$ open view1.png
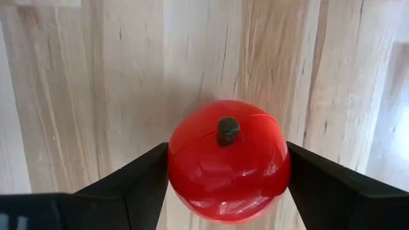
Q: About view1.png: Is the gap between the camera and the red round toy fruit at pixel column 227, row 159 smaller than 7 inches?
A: yes
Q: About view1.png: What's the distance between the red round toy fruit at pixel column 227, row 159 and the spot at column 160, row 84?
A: around 2.6 inches
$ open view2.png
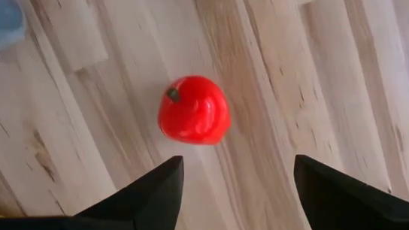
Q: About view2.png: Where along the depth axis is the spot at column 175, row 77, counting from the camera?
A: around 9.1 inches
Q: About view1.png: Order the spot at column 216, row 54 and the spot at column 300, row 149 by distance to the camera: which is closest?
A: the spot at column 300, row 149
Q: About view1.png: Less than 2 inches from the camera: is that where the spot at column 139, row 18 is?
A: no
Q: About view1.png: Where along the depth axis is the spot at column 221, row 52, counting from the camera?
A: around 4.8 inches
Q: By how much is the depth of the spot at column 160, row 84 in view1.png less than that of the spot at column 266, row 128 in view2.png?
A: 4.5 inches
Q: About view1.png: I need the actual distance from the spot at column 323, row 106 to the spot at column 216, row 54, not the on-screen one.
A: around 2.9 inches
